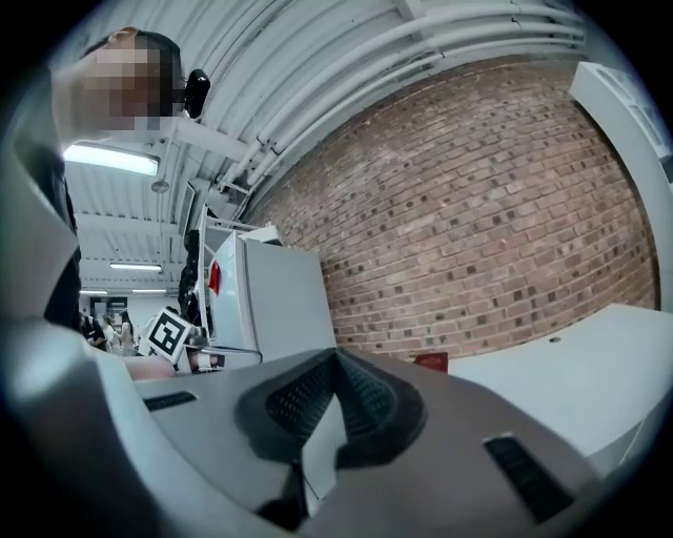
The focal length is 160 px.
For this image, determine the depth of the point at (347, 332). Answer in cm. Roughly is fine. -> 97
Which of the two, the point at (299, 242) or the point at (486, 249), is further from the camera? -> point at (299, 242)
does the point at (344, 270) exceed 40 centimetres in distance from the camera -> Yep
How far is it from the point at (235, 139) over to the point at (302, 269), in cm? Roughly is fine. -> 170
